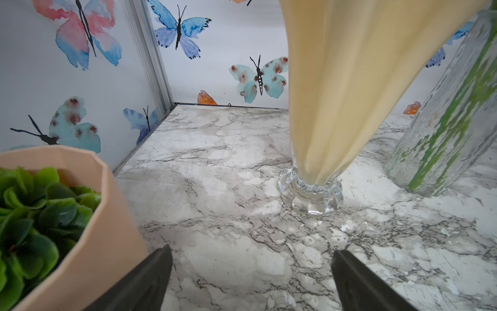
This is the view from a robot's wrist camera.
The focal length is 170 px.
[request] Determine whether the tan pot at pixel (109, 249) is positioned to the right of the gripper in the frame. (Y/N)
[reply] N
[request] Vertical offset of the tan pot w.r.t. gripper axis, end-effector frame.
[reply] 0.4 cm up
